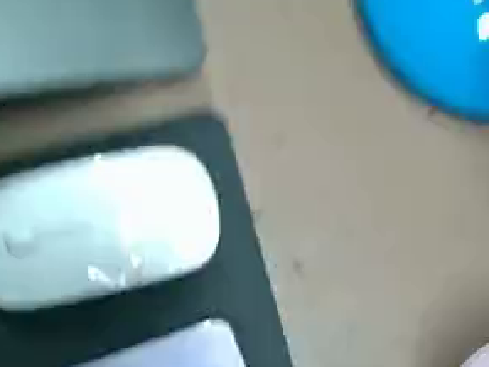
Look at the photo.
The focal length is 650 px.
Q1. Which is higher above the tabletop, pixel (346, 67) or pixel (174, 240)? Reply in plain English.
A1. It's pixel (174, 240).

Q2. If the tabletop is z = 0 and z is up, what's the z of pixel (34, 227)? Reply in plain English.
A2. Its height is 1.0 in.

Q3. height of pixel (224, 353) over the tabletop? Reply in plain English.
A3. Its height is 0.0 in.

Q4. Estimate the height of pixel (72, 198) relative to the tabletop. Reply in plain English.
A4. It's 1.0 in up.

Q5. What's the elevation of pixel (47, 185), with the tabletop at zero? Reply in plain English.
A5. It's 1.0 in up.

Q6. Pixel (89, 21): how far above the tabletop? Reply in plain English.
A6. It's 1.5 in up.

